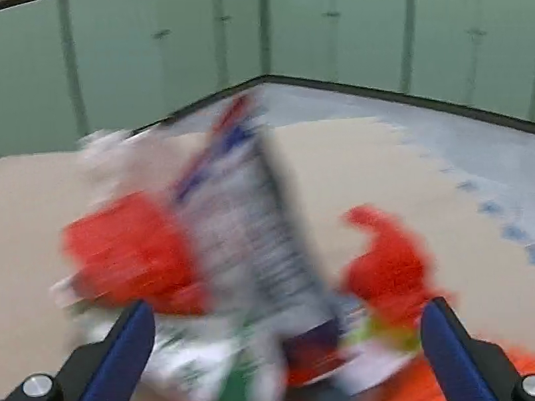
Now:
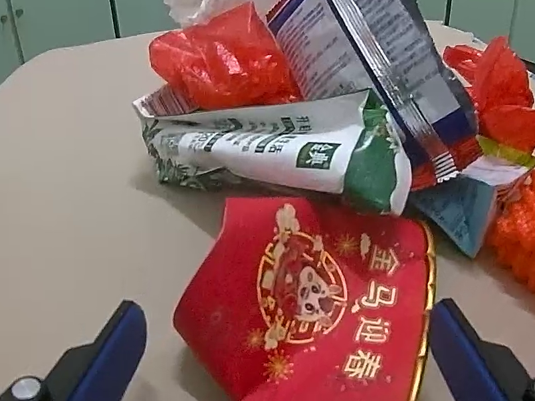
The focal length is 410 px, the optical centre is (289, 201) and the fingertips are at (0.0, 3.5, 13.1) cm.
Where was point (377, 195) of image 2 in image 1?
out of view
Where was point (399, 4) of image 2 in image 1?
[273, 216]
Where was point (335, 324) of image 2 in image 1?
out of view
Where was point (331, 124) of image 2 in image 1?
[210, 339]
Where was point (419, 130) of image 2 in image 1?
[293, 338]
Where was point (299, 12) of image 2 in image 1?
[194, 203]
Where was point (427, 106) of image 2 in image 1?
[299, 318]
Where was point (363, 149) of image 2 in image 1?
[227, 379]
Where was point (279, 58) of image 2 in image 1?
[176, 252]
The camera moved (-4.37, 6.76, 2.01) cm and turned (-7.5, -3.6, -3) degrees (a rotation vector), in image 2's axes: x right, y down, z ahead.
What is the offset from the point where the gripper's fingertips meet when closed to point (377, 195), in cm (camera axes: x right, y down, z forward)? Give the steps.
Same point in image 1: out of view, so can't triangulate
Estimated depth ≈ 13.4 cm
Right of the camera = (x − centre x) × depth / focal length = (377 − 289) × 13.4 / 410 = 2.9 cm
Down from the camera = (y − centre y) × depth / focal length = (195 − 201) × 13.4 / 410 = -0.2 cm
From the fingertips = (right, down, depth) − fingertips = (2.9, -0.2, 13.4) − (0.0, 3.5, 13.1) = (2.9, -3.7, 0.3) cm
Between the fingers? no
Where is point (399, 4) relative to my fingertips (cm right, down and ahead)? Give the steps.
Same point in image 1: (273, 216)
Lens distortion: too large to triangulate
Estimated depth ≈ 15.6 cm
Right of the camera ≈ 4.7 cm
Down from the camera ≈ -8.4 cm
From the fingertips = (right, down, depth) − fingertips = (4.7, -8.4, 15.6) − (0.0, 3.5, 13.1) = (4.7, -11.9, 2.5) cm
Between the fingers? no
